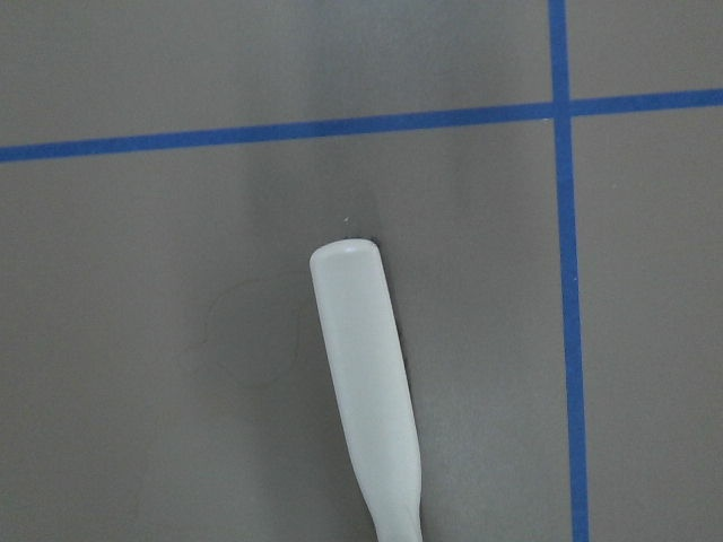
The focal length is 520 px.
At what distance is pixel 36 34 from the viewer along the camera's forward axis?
33.4 centimetres

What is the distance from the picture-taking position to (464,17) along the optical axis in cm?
31.0

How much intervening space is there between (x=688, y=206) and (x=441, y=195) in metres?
0.144

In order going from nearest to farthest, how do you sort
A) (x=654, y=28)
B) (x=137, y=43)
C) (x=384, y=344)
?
(x=384, y=344), (x=654, y=28), (x=137, y=43)

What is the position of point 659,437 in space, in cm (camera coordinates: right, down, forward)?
(17.8, 10.1, 31.4)

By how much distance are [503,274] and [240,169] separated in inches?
6.89

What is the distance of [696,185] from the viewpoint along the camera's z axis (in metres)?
0.304

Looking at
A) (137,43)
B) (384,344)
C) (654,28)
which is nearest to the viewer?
(384,344)

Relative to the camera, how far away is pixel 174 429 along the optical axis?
34.1 centimetres

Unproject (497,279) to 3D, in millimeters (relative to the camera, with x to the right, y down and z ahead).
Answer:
(82, 6, 317)

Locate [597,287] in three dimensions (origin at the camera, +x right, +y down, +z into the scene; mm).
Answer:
(140, 11, 312)

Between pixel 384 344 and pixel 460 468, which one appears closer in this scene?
pixel 384 344

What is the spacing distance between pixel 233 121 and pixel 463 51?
14.6cm

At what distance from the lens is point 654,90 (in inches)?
11.94

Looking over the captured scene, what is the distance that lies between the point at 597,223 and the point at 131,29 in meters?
0.310

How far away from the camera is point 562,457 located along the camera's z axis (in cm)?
31.9

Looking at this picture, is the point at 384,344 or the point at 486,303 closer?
the point at 384,344

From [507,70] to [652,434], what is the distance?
0.235m

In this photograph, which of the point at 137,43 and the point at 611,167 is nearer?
the point at 611,167

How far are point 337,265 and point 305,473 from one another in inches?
5.89

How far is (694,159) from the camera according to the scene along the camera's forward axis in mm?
304

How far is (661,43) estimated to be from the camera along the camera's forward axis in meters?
0.301

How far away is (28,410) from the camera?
349 mm
